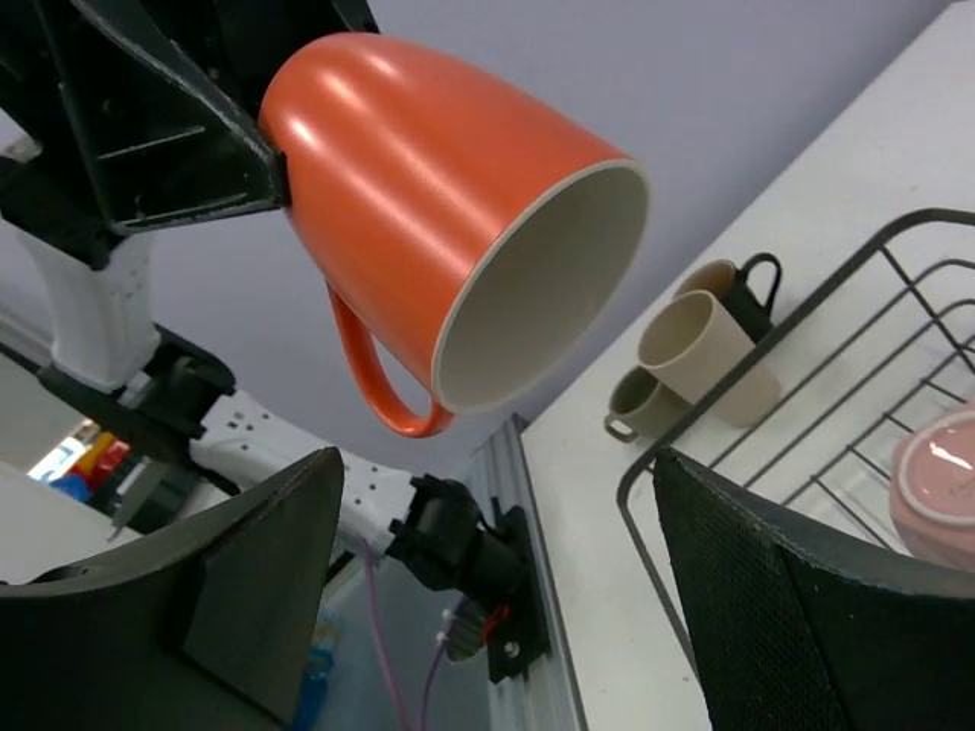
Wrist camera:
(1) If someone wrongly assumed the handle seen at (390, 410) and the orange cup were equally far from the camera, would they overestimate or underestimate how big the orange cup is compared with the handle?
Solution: Overestimate.
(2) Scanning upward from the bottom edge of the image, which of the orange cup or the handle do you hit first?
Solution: The handle.
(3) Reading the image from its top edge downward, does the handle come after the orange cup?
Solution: Yes.
